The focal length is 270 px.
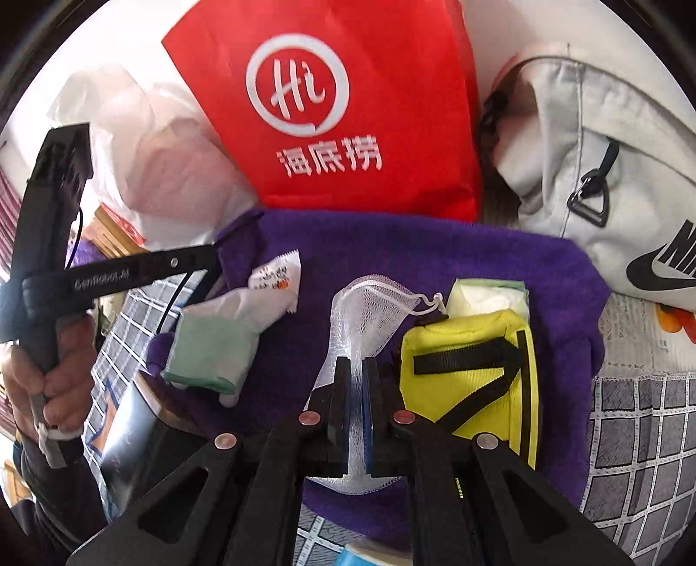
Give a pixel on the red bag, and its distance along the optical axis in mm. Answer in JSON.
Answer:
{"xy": [348, 109], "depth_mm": 148}

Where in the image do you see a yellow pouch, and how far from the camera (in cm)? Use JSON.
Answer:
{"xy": [470, 375], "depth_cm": 12.2}

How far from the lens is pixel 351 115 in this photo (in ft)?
0.500

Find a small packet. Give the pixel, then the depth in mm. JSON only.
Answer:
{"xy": [279, 279], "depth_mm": 245}

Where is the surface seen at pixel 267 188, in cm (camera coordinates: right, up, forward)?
(-8.9, 11.2, 25.5)

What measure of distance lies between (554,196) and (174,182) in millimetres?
354

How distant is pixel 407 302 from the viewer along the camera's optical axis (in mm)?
139

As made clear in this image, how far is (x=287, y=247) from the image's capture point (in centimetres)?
27.0

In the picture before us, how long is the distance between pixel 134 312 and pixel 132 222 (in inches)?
6.81

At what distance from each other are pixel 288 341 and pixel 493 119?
0.260 metres

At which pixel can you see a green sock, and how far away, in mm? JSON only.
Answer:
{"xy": [209, 348], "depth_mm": 183}

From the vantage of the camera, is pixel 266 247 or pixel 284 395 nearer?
pixel 284 395

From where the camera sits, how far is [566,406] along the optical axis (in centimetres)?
10.2

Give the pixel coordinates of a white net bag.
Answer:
(370,305)

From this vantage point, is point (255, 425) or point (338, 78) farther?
point (255, 425)

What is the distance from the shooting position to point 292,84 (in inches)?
5.53

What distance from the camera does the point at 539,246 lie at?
0.156 m

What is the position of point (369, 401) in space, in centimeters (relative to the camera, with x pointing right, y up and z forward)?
(0.5, -3.5, 8.4)

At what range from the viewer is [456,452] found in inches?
2.48

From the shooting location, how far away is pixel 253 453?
0.063 metres

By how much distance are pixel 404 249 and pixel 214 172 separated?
0.230 meters

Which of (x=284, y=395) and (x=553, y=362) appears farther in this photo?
(x=284, y=395)
